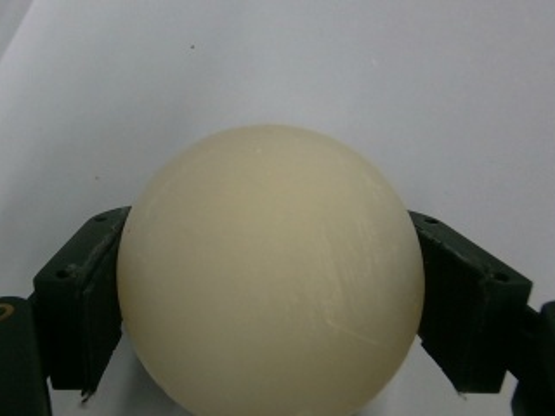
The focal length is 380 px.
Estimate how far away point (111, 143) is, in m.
0.12
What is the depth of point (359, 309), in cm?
7.0
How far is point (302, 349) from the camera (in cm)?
6.8
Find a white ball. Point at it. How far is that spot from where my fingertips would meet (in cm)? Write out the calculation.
Where the fingertips would meet: at (259, 233), depth ≈ 11.4 cm
White ball: at (271, 267), depth ≈ 6.9 cm
Ahead = object depth - fingertip depth = 6.9 - 11.4 = -4.5 cm
Right of the fingertips ≈ -0.1 cm
Down from the fingertips ≈ 0.4 cm
Distance = √(ahead² + right² + down²) = √((-4.5)² + (-0.1)² + 0.4²) = 4.5 cm
